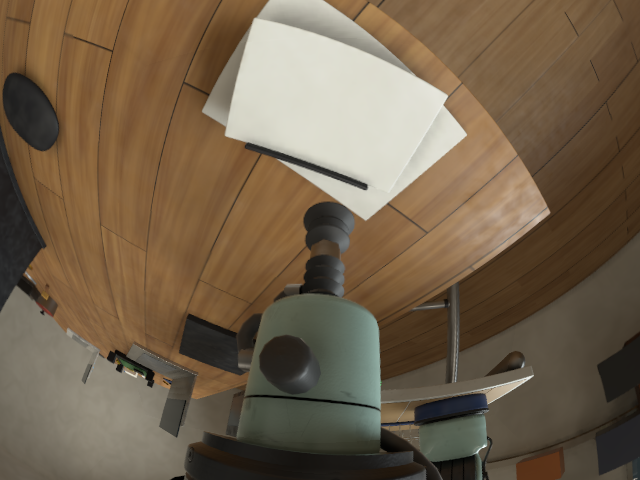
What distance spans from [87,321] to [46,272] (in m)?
0.457

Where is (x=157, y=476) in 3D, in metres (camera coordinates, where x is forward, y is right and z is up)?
(2.623, -3.005, -4.373)

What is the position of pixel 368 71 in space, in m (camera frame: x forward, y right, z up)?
(0.180, 0.040, 0.140)

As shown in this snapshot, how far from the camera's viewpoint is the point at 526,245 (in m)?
1.357

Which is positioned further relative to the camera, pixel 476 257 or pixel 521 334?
pixel 521 334

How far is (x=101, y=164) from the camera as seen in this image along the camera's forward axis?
0.314 m

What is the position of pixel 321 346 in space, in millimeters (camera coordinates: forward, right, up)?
(60, 0, -26)

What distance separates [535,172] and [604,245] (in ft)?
4.587

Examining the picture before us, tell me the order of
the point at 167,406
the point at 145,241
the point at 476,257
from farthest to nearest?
1. the point at 167,406
2. the point at 145,241
3. the point at 476,257

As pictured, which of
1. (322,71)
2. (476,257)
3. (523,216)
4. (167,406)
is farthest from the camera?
(167,406)

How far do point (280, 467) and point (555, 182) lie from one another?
1.709m

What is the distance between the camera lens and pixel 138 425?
10.138 ft

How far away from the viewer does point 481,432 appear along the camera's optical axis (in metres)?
0.340

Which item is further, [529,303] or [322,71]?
[529,303]

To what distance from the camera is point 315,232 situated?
11.0 centimetres

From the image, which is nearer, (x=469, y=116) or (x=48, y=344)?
(x=469, y=116)

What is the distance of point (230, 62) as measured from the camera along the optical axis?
0.218 meters

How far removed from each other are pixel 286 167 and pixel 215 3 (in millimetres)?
219

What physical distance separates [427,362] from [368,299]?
2986mm

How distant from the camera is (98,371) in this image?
10.489 feet

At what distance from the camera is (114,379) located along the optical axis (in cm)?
333.2

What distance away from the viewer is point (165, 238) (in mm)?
424

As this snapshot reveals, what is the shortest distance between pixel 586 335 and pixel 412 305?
2498mm
